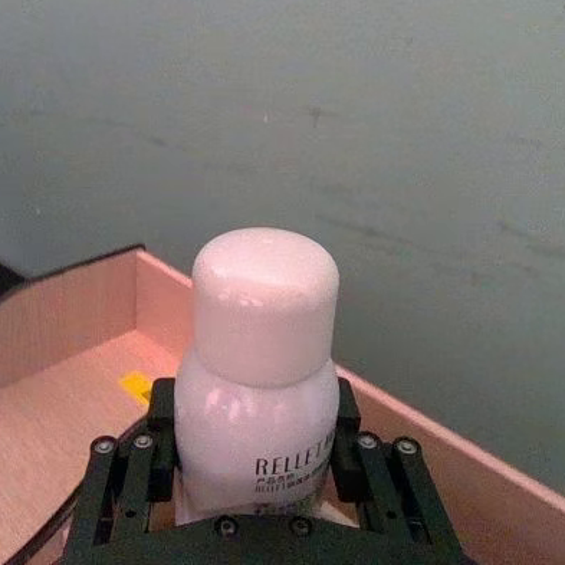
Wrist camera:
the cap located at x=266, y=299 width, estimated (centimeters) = 3.1
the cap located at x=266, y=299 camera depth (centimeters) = 11.6
